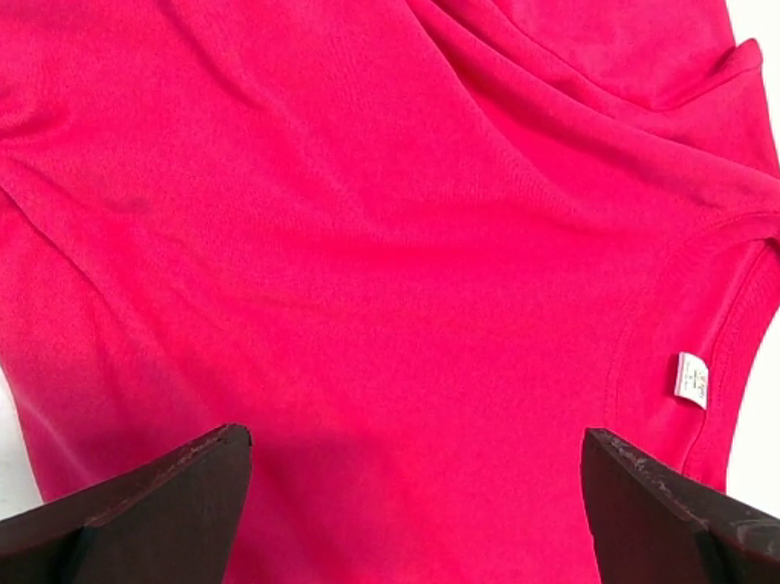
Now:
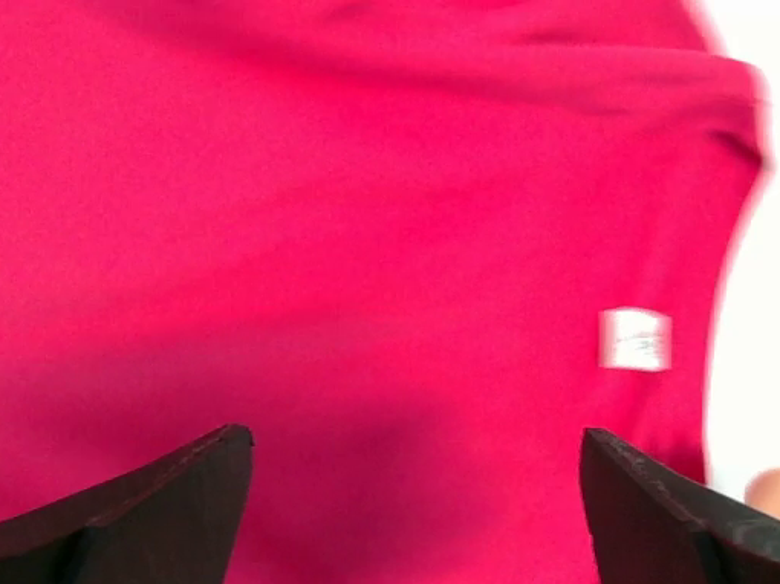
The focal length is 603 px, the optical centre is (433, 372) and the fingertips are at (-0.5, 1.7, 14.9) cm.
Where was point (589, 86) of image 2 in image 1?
[696, 182]
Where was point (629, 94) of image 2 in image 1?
[720, 193]
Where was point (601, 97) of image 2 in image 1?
[703, 192]
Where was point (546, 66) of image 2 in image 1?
[672, 159]
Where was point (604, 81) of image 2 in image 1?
[707, 180]
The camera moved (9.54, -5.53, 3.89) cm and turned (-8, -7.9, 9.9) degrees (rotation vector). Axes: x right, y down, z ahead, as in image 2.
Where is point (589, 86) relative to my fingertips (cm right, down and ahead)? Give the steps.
In image 1: (696, 182)
Lens distortion: small
With the camera's turn undone = (696, 182) rotated by (8, 7.9, -9.9) degrees = (772, 9)
Shift in x = 772 - 589 = 183 px
Pixels from centre = 772 - 433 = 339 px
Depth = (focal length * move right - pixels from centre * move ahead) / shift = (603 * 9.54 - 339 * 3.89) / 183 = (5752.62 - 1318.71) / 183 = 4433.91 / 183 = 24.2 cm
Right of the camera = (x - centre x) * depth / focal length = (589 - 433) * 24.2 / 603 = 6.3 cm
Down from the camera = (y - centre y) * depth / focal length = (86 - 372) * 24.2 / 603 = -11.5 cm
Offset = (right, down, depth) - fingertips = (6.3, -11.5, 24.2) - (-0.5, 1.7, 14.9) = (6.8, -13.2, 9.3) cm
Between the fingers? no
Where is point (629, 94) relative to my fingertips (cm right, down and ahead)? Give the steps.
In image 1: (720, 193)
Lens distortion: small
With the camera's turn undone = (720, 193) rotated by (8, 7.9, -9.9) degrees = (803, 15)
Shift in x = 803 - 629 = 174 px
Pixels from centre = 803 - 433 = 370 px
Depth = (focal length * move right - pixels from centre * move ahead) / shift = (603 * 9.54 - 370 * 3.89) / 174 = (5752.62 - 1439.3) / 174 = 4313.32 / 174 = 24.8 cm
Right of the camera ~ 8.2 cm
Down from the camera ~ -11.6 cm
Offset = (right, down, depth) - fingertips = (8.2, -11.6, 24.8) - (-0.5, 1.7, 14.9) = (8.7, -13.3, 9.9) cm
Between the fingers? no
